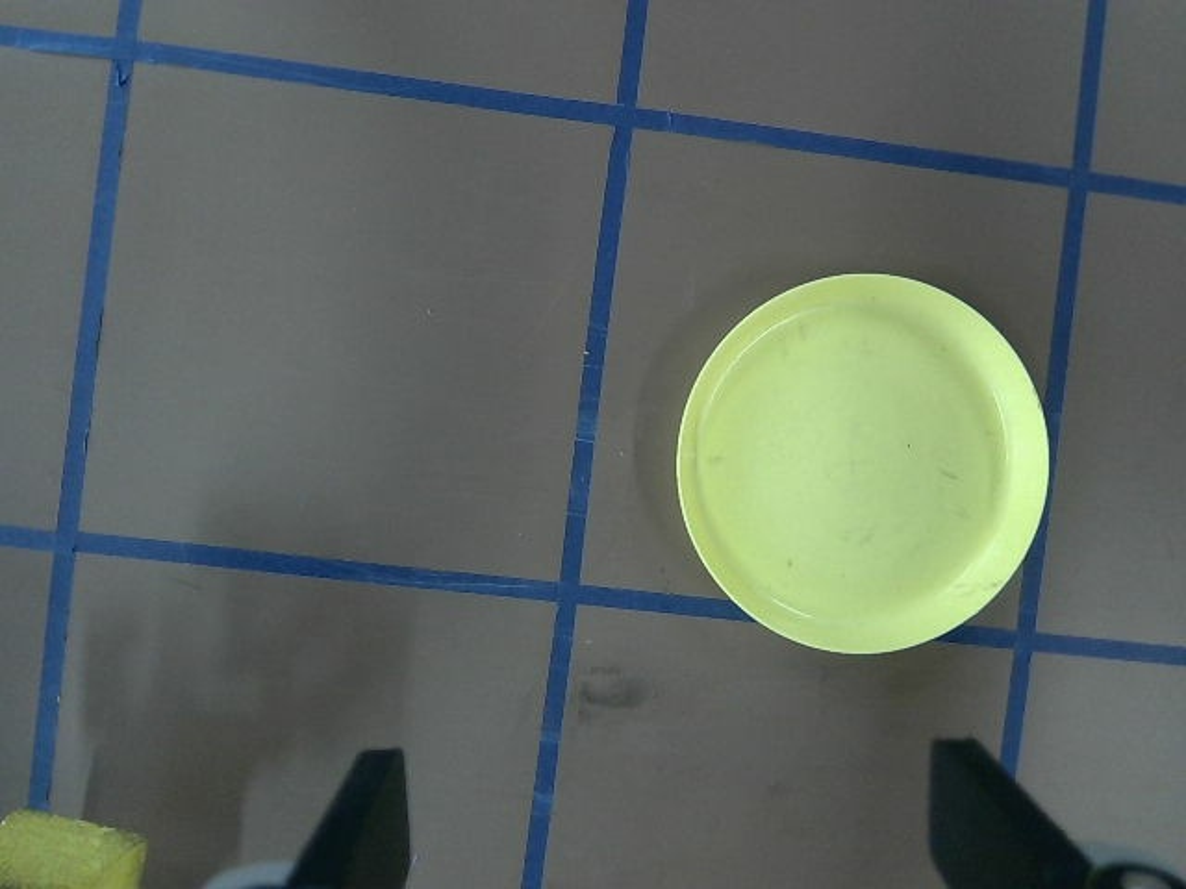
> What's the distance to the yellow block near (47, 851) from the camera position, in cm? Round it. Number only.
36
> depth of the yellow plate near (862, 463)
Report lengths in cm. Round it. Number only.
43
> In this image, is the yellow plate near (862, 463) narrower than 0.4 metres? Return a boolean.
True
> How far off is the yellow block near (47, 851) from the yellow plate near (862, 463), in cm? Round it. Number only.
41
